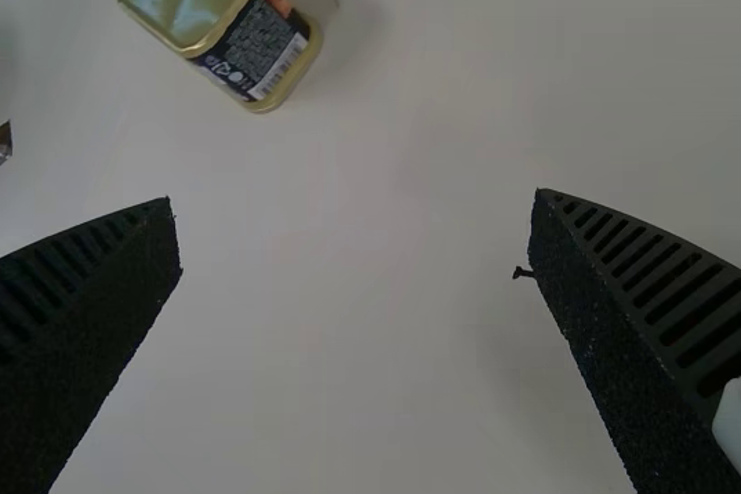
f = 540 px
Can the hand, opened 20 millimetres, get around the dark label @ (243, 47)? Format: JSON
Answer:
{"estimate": false}
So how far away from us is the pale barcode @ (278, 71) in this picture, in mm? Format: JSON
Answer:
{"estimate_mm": 254}
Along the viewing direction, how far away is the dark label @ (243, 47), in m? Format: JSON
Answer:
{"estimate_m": 0.234}
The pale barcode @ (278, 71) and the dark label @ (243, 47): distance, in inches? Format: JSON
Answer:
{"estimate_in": 0.9}
